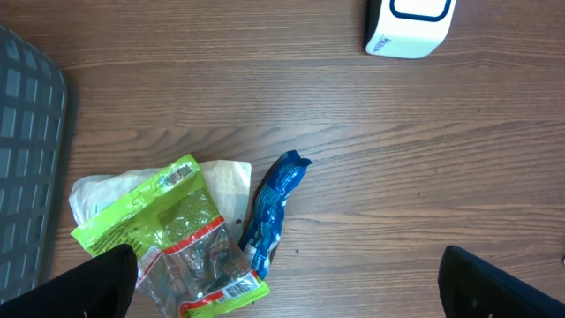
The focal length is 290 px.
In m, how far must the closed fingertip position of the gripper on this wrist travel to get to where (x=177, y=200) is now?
0.255

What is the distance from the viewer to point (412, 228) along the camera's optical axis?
0.402 meters

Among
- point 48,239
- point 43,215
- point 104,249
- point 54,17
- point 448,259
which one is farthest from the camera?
point 54,17

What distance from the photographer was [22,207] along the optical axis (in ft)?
0.924

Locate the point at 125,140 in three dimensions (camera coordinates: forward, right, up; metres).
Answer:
(0.375, -0.208, 0.026)

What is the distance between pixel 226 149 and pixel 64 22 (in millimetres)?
267

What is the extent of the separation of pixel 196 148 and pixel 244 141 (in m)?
0.065

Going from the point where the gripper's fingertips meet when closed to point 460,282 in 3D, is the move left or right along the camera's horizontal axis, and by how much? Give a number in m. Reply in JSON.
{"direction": "right", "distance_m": 0.050}

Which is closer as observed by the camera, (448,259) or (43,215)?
(448,259)

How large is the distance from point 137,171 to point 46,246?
0.463 feet

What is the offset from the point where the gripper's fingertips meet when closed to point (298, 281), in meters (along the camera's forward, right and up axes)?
(0.295, 0.021, -0.131)

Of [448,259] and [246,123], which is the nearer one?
[448,259]

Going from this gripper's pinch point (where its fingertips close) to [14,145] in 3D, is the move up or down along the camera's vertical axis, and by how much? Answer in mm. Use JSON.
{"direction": "up", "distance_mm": 47}

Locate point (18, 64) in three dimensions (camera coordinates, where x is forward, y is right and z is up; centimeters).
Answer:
(25.5, -23.9, 8.6)

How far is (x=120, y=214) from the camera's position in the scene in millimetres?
307

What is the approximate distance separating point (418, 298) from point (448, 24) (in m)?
0.363

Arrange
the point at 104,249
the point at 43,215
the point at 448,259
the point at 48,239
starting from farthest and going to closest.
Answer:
1. the point at 48,239
2. the point at 43,215
3. the point at 104,249
4. the point at 448,259

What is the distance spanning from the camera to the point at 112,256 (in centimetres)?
8.3

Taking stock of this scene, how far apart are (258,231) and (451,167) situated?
287 mm

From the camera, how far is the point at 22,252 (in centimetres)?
29.1

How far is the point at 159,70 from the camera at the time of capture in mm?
379

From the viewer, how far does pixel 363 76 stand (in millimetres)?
398

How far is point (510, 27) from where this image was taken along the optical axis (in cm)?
41.4

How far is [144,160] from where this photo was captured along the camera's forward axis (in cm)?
37.6

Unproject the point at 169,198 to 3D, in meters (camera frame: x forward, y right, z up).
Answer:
(0.320, -0.129, -0.043)

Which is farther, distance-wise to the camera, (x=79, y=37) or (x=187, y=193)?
(x=79, y=37)

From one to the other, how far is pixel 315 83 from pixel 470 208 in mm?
284
